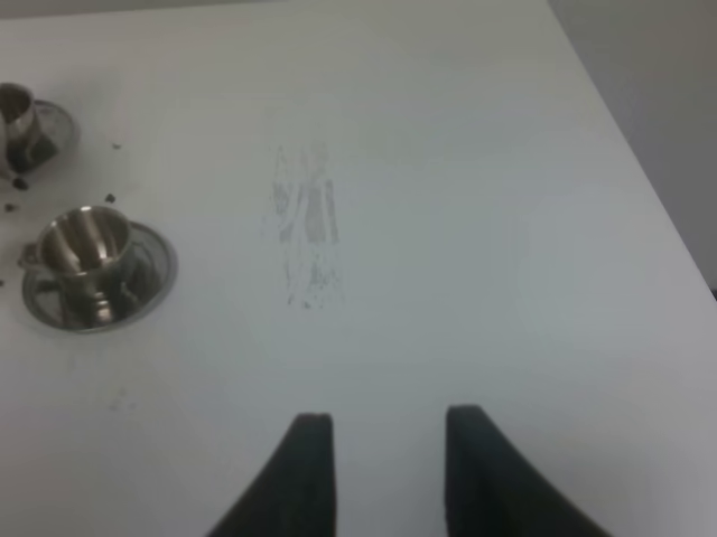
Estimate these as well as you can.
How much distance separates the camera from pixel <381, 382> (inches)? No need to be exact.
16 inches
How far is pixel <89, 430> to pixel <381, 382> (inches)? No need to be exact.
7 inches
Who is nearer to the camera, pixel <215, 385> or pixel <26, 111>?
pixel <215, 385>
i need the depth for pixel <89, 430>
Measure in inches. No need to be exact.
15 inches
Please report the distance between the lens and pixel <231, 138>. Measure in inches. No need to be exact.
22 inches
how far away is pixel <587, 77> from the camera in this shot
Measure in inches. No need to be exact.
25 inches
Measure pixel <231, 138> to pixel <80, 379>, straight line. Measure in inches. No need to be exact.
9 inches
From where this photo was taken, how far away is pixel <80, 379> (inches)? No need to be exact.
16 inches
